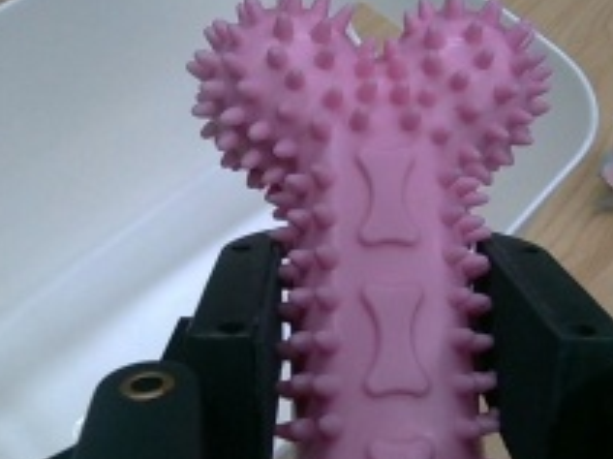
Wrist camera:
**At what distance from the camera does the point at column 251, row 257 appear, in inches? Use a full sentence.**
From the lens, the point at column 251, row 257 is about 3.7 in away.

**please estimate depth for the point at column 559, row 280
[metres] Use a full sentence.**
The point at column 559, row 280 appears at a camera distance of 0.085 m.

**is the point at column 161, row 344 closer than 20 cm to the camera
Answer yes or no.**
No

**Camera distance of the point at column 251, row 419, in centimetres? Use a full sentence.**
The distance from the camera to the point at column 251, row 419 is 7.4 cm.

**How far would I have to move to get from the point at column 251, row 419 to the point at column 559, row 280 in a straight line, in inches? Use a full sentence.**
Going straight from the point at column 251, row 419 to the point at column 559, row 280 covers 1.8 in.

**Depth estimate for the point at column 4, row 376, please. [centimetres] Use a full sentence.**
The point at column 4, row 376 is at a depth of 30.8 cm.

